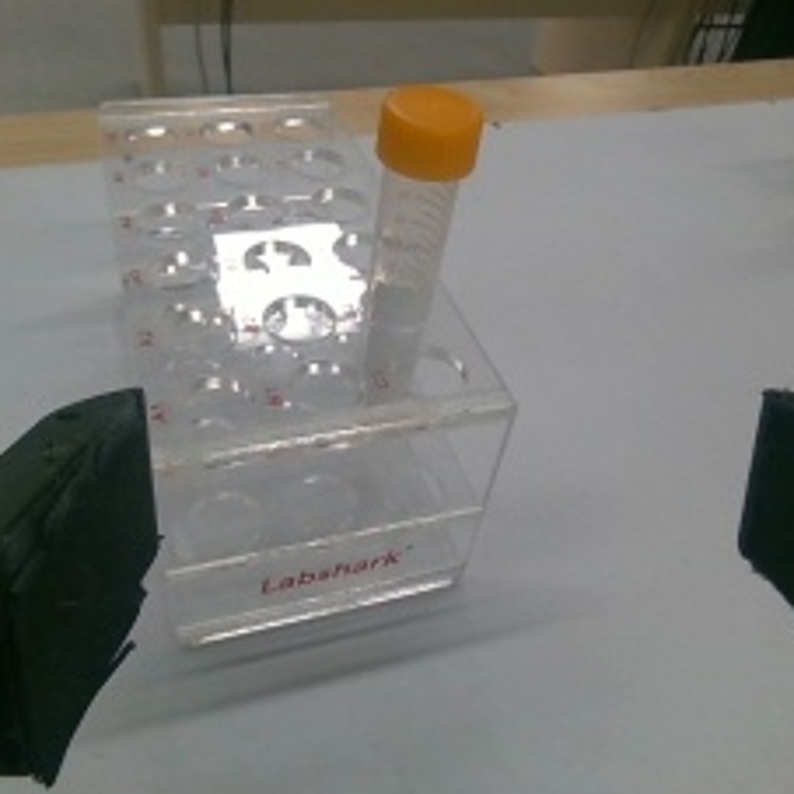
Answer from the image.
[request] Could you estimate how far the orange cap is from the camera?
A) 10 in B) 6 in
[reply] B)
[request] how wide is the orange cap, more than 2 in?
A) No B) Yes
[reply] A)
